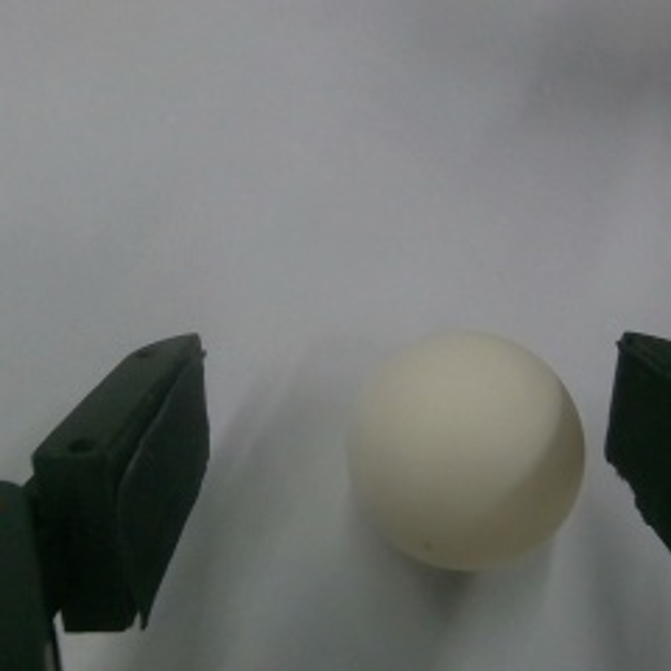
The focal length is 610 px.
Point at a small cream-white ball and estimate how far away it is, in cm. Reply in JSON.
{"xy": [468, 451], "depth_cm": 9.3}
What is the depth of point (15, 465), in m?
0.114
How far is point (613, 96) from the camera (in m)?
0.218
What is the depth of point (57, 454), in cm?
6.4
